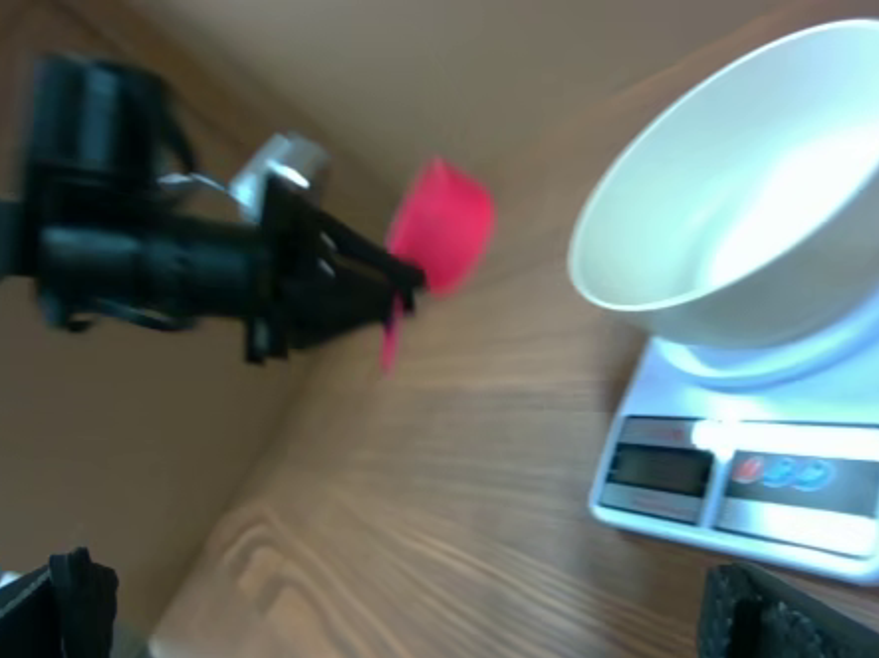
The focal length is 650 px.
the pink scoop distance along gripper axis (centimetres) = 32.4
viewer distance to the scale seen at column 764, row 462 (centimetres) = 28.9
the scale left-right relation to gripper = right
the pink scoop left/right of gripper = right
